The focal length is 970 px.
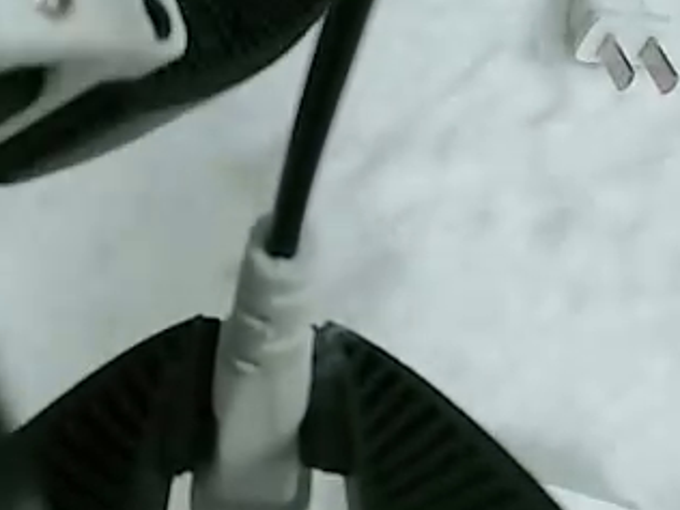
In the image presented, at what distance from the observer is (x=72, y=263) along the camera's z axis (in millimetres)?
238

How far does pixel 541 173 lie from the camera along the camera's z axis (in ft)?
0.829

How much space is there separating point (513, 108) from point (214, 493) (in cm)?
16.1

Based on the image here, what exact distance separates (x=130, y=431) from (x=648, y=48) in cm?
19.3

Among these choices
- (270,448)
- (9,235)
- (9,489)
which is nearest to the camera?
(9,489)

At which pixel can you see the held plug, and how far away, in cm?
(248, 444), 12.8 cm

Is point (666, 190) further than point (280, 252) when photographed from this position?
Yes

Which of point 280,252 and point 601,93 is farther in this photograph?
point 601,93

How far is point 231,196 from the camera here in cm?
24.8

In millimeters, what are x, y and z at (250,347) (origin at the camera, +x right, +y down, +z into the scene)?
(-11, 12, 122)

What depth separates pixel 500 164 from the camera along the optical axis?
0.254m

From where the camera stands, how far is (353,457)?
0.112 metres

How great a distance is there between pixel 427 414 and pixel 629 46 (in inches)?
6.61

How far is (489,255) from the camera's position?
242 millimetres

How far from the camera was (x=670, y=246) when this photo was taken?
24.2 cm

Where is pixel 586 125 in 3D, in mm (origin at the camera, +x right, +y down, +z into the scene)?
(64, -34, 258)

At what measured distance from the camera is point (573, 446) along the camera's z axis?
222mm

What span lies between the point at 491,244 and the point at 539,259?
0.012m
